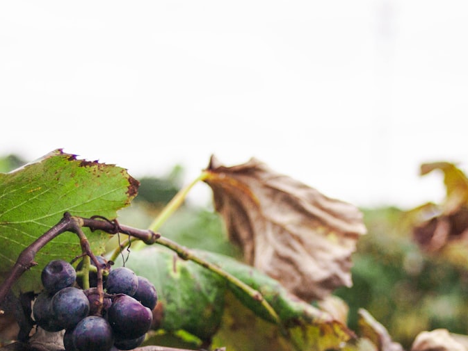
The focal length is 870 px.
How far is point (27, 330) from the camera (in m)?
0.350
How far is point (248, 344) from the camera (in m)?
0.496
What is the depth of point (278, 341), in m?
0.480
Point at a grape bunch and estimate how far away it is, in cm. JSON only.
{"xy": [83, 347], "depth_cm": 32.0}
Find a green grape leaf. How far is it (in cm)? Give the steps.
Pixel: (234, 308)
Edge pixels: (126, 265), (339, 346)
Size in the image = sqrt((339 - 126)**2 + (346 - 265)**2) = 228 px
True size ~ 12.6 cm
Depth = focal length * true size / size in the image = 870 * 12.6 / 228 = 48.1 cm
